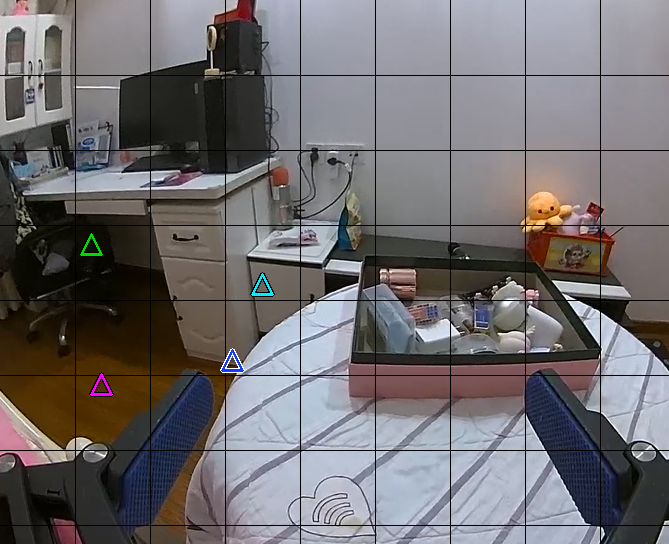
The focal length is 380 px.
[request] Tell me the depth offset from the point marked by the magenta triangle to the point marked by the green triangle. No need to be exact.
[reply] Approximately 0.3 m.
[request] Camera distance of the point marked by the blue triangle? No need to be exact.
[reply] It's 1.5 m away.
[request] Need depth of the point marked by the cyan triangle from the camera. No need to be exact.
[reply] It's 1.4 m away.
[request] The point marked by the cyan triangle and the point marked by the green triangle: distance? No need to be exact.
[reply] I get 1.0 m.
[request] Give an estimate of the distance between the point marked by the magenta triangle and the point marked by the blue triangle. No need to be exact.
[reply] Around 0.6 m.
